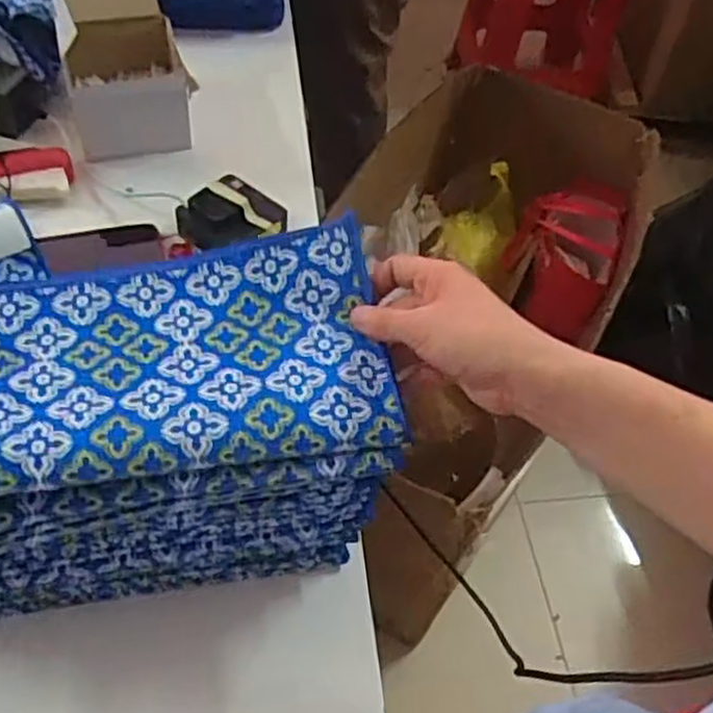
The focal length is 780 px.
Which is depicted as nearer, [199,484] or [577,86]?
[199,484]

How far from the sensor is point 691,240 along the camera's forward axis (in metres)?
1.58

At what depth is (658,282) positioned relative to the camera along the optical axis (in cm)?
156.5

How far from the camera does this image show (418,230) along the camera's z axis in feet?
4.18

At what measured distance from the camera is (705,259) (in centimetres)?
157.7

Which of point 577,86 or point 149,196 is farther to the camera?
point 577,86

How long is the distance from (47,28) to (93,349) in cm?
53.9

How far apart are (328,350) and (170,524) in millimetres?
132

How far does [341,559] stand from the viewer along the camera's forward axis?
53.7 cm

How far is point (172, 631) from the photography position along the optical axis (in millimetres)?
508

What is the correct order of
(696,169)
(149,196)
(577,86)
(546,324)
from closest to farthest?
(149,196), (546,324), (696,169), (577,86)

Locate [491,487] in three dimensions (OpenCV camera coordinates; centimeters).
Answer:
(18.6, 18.0, 106.7)

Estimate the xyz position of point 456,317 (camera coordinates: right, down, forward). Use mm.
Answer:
(52, -20, 406)

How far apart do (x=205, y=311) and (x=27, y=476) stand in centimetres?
14.0

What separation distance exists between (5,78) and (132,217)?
201 millimetres

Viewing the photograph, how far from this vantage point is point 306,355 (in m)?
0.44

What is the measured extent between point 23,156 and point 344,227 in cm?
44.0

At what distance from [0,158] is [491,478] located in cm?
71.6

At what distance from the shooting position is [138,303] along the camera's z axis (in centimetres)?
46.2

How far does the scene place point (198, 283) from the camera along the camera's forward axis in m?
0.47

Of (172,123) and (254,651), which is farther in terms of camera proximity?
(172,123)

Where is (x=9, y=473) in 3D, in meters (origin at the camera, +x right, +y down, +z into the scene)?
(-0.169, 0.057, 0.375)

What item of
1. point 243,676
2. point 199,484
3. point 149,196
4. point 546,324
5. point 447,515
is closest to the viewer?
point 199,484
